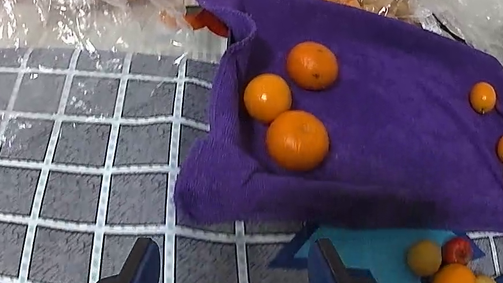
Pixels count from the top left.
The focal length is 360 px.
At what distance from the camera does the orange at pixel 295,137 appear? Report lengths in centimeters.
The range from the camera to the orange at pixel 295,137 is 21.3 cm.
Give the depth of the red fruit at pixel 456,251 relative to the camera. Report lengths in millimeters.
The range from the camera to the red fruit at pixel 456,251 is 201 mm.
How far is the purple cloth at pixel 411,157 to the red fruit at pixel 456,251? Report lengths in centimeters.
Taking depth into account, the purple cloth at pixel 411,157 and the red fruit at pixel 456,251 are 8.6 cm apart.
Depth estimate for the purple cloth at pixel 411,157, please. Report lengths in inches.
From the lens, the purple cloth at pixel 411,157 is about 10.1 in away.
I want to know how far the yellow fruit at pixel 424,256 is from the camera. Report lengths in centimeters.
Looking through the camera, the yellow fruit at pixel 424,256 is about 19.6 cm away.
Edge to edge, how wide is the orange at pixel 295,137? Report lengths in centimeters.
The breadth of the orange at pixel 295,137 is about 4.0 cm.
